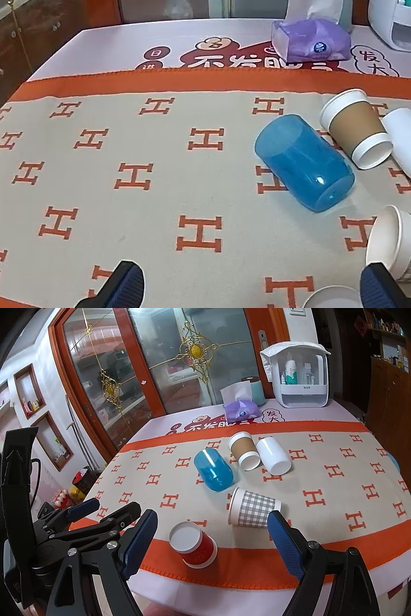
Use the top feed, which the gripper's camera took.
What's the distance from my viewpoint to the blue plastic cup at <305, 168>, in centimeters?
About 34.3 centimeters
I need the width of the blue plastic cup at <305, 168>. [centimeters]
About 6.7 centimeters
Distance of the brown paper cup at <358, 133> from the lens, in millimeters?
About 383 millimeters
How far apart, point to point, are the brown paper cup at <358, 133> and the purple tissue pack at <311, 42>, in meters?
About 0.285 meters
